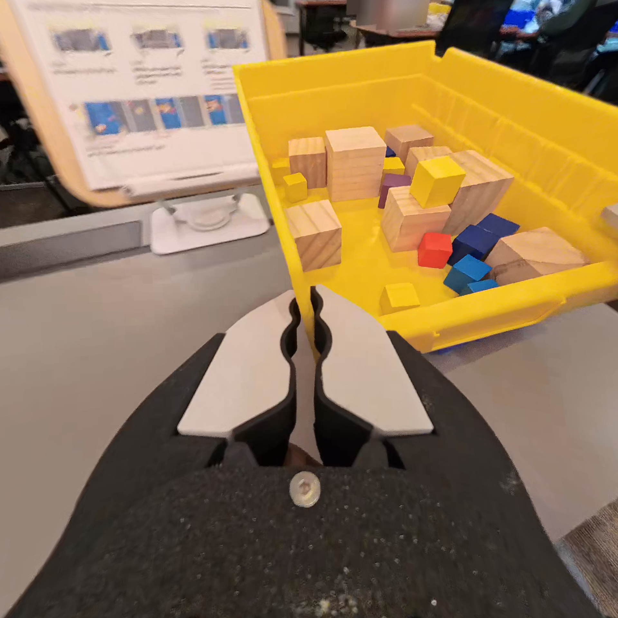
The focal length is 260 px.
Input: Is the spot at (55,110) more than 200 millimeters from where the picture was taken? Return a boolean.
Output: True
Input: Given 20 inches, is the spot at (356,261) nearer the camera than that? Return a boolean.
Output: True
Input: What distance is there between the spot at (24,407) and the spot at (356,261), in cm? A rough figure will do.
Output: 42 centimeters.
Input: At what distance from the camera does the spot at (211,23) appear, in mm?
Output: 350 millimeters.
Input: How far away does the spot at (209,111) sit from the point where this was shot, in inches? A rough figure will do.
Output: 15 inches.
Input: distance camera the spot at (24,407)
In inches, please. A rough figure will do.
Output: 12 inches.
